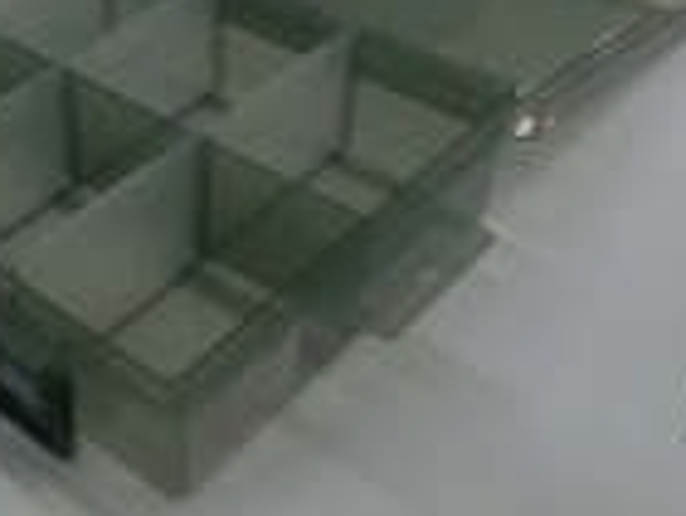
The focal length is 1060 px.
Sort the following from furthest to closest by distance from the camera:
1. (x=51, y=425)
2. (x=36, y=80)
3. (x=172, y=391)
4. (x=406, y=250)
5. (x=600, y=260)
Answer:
1. (x=600, y=260)
2. (x=36, y=80)
3. (x=406, y=250)
4. (x=51, y=425)
5. (x=172, y=391)

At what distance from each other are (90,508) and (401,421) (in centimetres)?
7.4

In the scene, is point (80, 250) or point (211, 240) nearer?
point (80, 250)

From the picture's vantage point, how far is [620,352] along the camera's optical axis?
27.2cm

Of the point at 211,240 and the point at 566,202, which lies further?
the point at 566,202

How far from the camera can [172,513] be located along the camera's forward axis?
0.730 ft

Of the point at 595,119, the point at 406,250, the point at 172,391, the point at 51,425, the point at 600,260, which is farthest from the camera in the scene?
the point at 595,119

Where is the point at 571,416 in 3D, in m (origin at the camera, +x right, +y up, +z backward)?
(0.049, -0.036, -0.255)

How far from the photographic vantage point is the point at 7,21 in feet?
1.016

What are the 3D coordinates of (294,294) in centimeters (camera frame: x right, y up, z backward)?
(-1.0, -0.7, -21.7)

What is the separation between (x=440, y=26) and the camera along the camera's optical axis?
0.385m

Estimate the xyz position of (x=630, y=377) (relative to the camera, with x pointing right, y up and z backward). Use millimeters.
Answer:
(64, -28, -265)

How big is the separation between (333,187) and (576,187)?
0.068 metres

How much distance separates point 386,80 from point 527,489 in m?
0.118

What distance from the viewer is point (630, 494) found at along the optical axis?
0.788ft

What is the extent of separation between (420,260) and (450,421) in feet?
0.126

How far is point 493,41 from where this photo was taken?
378mm

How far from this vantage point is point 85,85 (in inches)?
10.63

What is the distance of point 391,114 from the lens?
1.008 ft

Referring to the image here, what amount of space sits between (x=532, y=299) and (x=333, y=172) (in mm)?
68

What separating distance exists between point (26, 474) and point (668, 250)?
6.97 inches

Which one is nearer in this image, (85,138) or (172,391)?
(172,391)

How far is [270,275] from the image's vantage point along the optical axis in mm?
266
